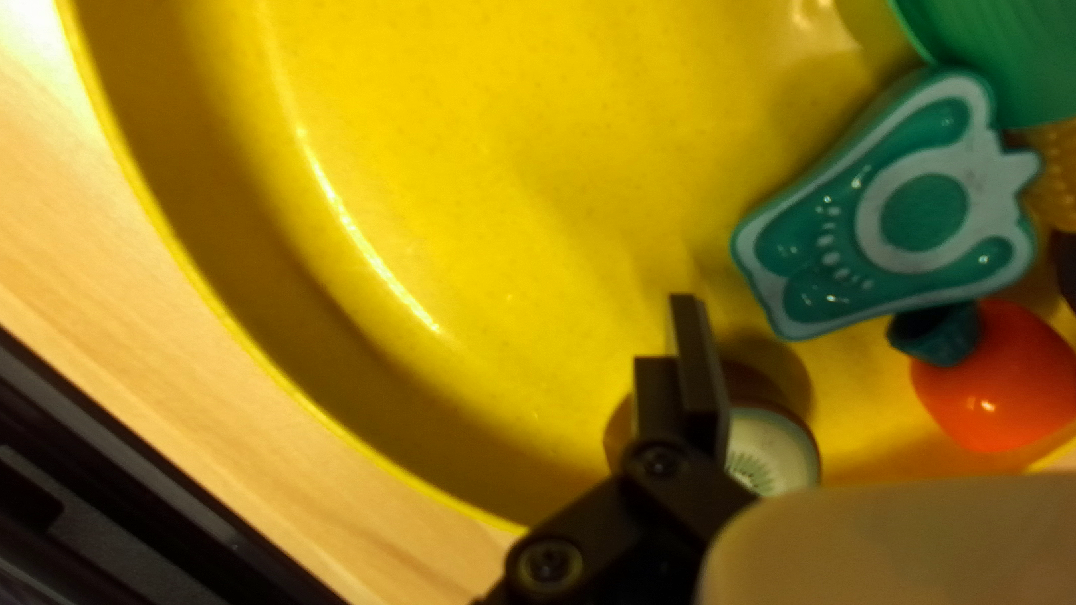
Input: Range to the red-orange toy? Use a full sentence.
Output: Relative to the camera, the red-orange toy sits at a depth of 153 mm.
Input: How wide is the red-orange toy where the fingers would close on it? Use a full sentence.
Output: To grasp the red-orange toy, the gripper must open about 32 mm.
